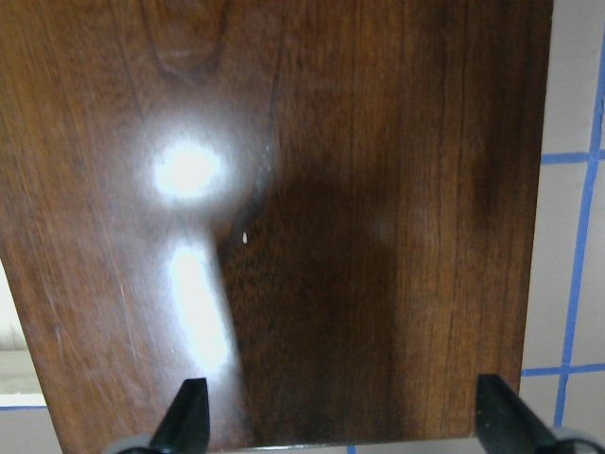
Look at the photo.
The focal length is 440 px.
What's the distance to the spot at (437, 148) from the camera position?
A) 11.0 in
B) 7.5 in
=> B
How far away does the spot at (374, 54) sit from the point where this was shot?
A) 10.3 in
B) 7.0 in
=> B
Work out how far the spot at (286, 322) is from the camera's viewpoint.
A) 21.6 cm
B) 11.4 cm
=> A
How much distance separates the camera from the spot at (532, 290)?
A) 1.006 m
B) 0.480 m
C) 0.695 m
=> B
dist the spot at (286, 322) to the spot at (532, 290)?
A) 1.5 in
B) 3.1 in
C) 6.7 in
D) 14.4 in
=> D
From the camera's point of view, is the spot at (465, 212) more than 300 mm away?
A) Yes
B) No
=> B
